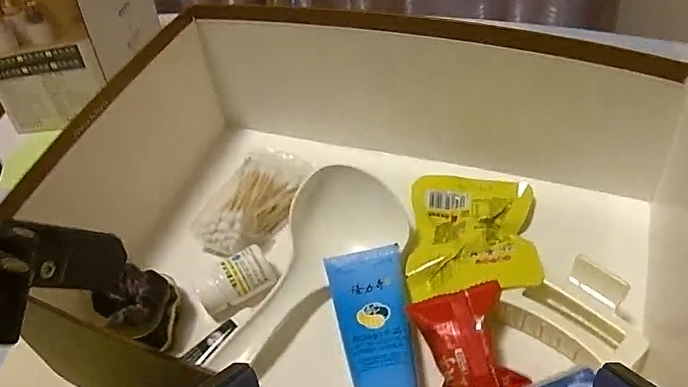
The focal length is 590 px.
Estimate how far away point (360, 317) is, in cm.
31.9
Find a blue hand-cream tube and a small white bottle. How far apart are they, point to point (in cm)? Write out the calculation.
Blue hand-cream tube: pixel (367, 283), depth: about 33.8 cm
Small white bottle: pixel (240, 276), depth: about 33.6 cm
Offset across the image: about 7.6 cm
Depth offset = 33.8 - 33.6 = 0.2 cm
Distance = sqrt(offset across the image^2 + depth offset^2) = sqrt(7.6^2 + 0.2^2) = 7.6 cm
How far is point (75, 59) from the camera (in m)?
0.42
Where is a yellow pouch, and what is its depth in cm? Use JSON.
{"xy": [471, 222], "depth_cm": 36.2}
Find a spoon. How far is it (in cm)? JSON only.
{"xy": [345, 208], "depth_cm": 36.2}
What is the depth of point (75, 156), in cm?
30.0
